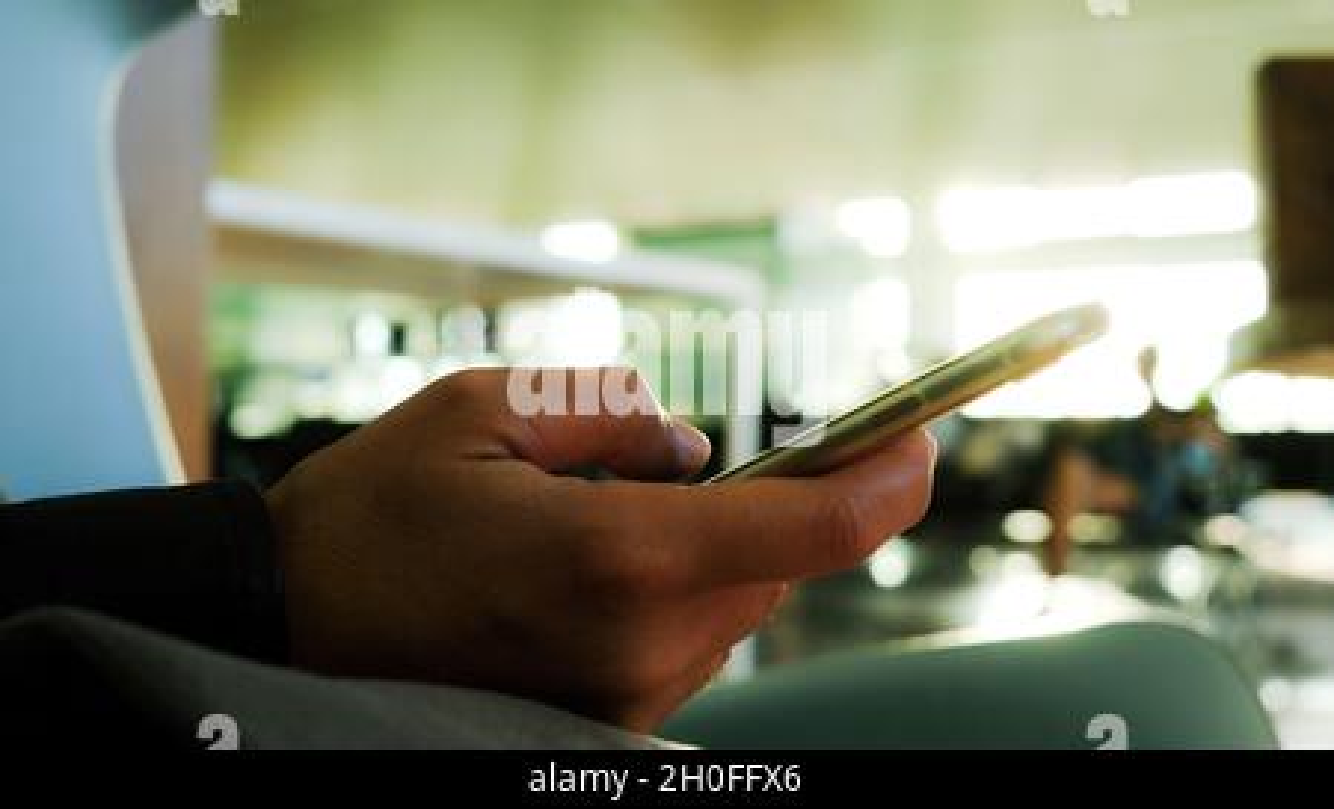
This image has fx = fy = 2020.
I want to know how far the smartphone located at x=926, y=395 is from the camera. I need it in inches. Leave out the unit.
19.2
